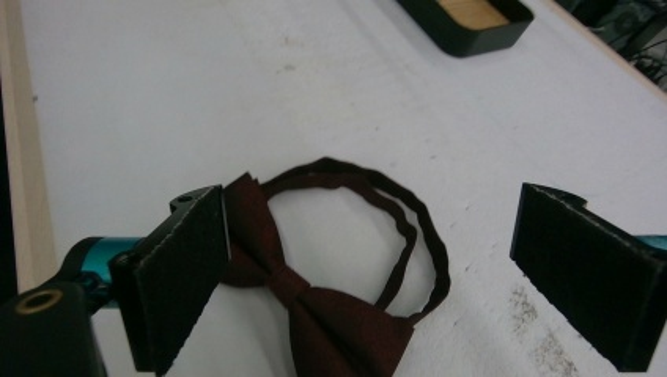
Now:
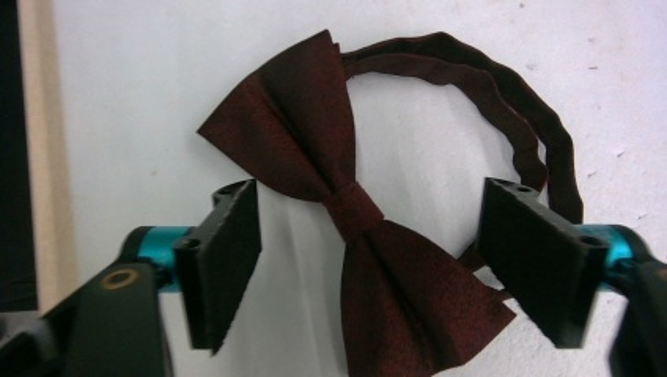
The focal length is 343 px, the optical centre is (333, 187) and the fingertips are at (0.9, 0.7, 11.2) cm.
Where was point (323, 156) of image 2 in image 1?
[259, 251]
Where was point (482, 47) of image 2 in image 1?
[356, 159]
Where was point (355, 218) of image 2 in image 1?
[289, 288]
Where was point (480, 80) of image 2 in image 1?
[358, 181]
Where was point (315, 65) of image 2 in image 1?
[244, 194]
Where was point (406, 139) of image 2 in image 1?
[319, 229]
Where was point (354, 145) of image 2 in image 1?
[281, 240]
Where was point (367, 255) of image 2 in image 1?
[302, 312]
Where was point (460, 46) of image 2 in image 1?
[339, 162]
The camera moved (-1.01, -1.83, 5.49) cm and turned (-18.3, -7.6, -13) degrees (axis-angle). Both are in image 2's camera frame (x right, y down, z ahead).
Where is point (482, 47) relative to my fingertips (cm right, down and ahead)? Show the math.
In image 1: (356, 159)
Lens distortion: small
Corrected for the turn = (356, 159) rotated by (18.3, 7.6, 13) degrees = (426, 53)
Disparity in x = 426 - 482 = -56 px
Pixels from centre = 426 - 333 = 93 px
Depth = (focal length * move right - pixels from centre * move ahead) / disparity = (343 * (-1.01) - 93 * 5.49) / (-56) = (-346.43 - 510.57) / (-56) = -857 / (-56) = 15.3 cm
Right of the camera = (x - centre x) * depth / focal length = (482 - 333) * 15.3 / 343 = 6.6 cm
Down from the camera = (y - centre y) * depth / focal length = (47 - 187) * 15.3 / 343 = -6.2 cm
Offset = (right, down, depth) - fingertips = (6.6, -6.2, 15.3) - (0.9, 0.7, 11.2) = (5.7, -6.9, 4.1) cm
Between the fingers? no
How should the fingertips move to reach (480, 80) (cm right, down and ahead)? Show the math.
In image 1: (358, 181)
Lens distortion: small
Corrected for the turn = (358, 181) rotated by (18.3, 7.6, 13) degrees = (421, 78)
Disparity in x = 421 - 480 = -59 px
Pixels from centre = 421 - 333 = 88 px
Depth = (focal length * move right - pixels from centre * move ahead) / disparity = (343 * (-1.01) - 88 * 5.49) / (-59) = (-346.43 - 483.12) / (-59) = -829.55 / (-59) = 14.1 cm
Right of the camera = (x - centre x) * depth / focal length = (480 - 333) * 14.1 / 343 = 6.0 cm
Down from the camera = (y - centre y) * depth / focal length = (80 - 187) * 14.1 / 343 = -4.4 cm
Offset = (right, down, depth) - fingertips = (6.0, -4.4, 14.1) - (0.9, 0.7, 11.2) = (5.1, -5.1, 2.9) cm
Between the fingers? no
